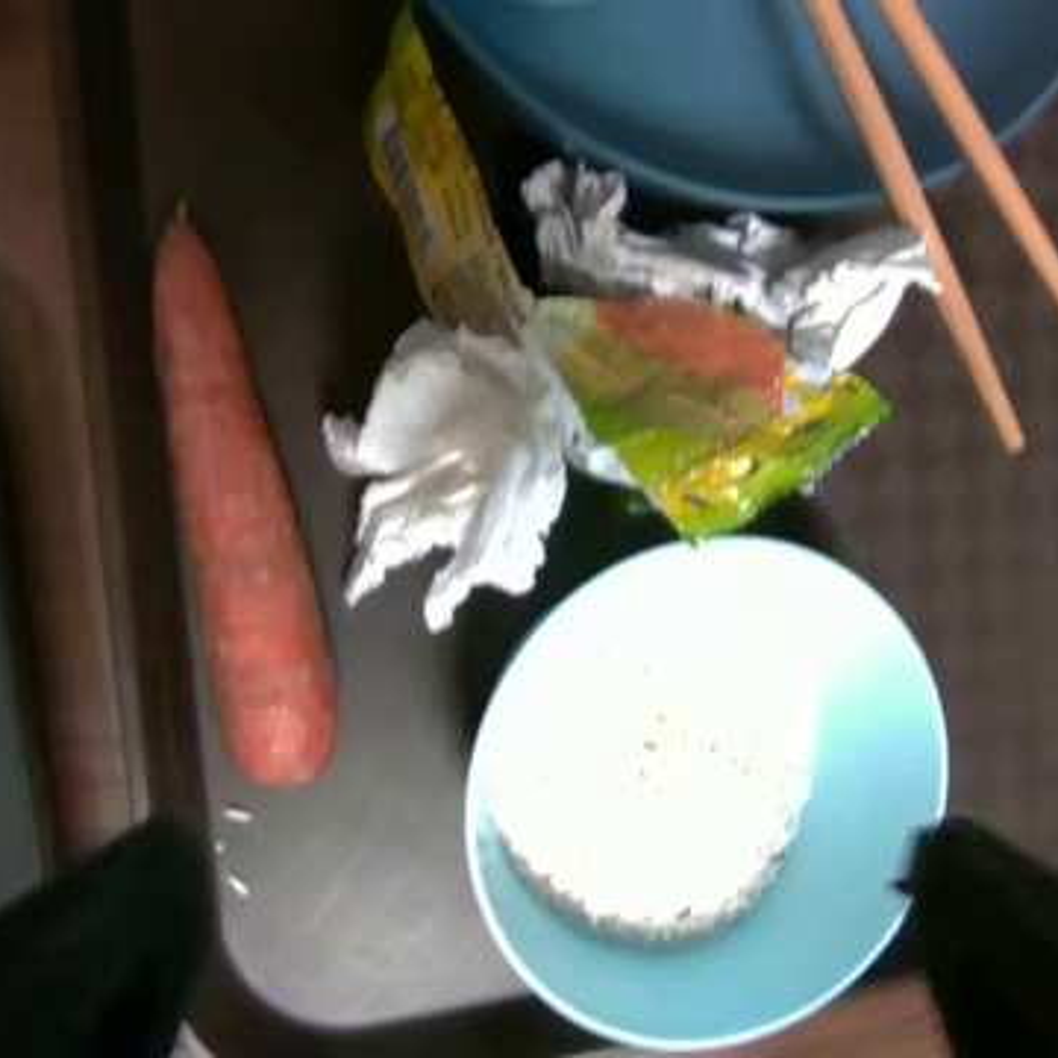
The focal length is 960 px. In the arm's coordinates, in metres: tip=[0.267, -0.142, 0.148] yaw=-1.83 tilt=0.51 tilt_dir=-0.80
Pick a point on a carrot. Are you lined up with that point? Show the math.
Carrot: at (260, 606)
Going straight down, the gripper lands at: (385, 646)
Offset right in the image ≈ -0.031 m
Offset up in the image ≈ 0.014 m
Image right, in the arm's axes = (cos(yaw), sin(yaw)) = (cos(-1.83), sin(-1.83)) = (-0.256, -0.967)
Image up, in the arm's axes = (-sin(yaw), cos(yaw)) = (0.967, -0.256)
Move = offset right · image right + offset up · image up = -0.031 · (-0.256, -0.967) + 0.014 · (0.967, -0.256) = (0.021, 0.026) m
New position = tip + move = (0.267, -0.142) + (0.021, 0.026) = (0.288, -0.116) m
Distance to move = √(0.021² + 0.026²) = 0.033 m
Lined up (within 0.02 m)? 0.033 ≥ 0.02, so no
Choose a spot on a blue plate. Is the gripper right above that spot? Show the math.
Blue plate: at (677, 89)
Going straight down, the gripper lands at: (385, 646)
Offset right in the image ≈ 0.076 m
Offset up in the image ≈ 0.147 m
Image right, in the arm's axes = (cos(yaw), sin(yaw)) = (cos(-1.83), sin(-1.83)) = (-0.256, -0.967)
Image up, in the arm's axes = (-sin(yaw), cos(yaw)) = (0.967, -0.256)
Move = offset right · image right + offset up · image up = 0.076 · (-0.256, -0.967) + 0.147 · (0.967, -0.256) = (0.123, -0.111) m
New position = tip + move = (0.267, -0.142) + (0.123, -0.111) = (0.390, -0.253) m
Distance to move = √(0.123² + (-0.111)²) = 0.166 m
Lined up (within 0.02 m)? 0.166 ≥ 0.02, so no
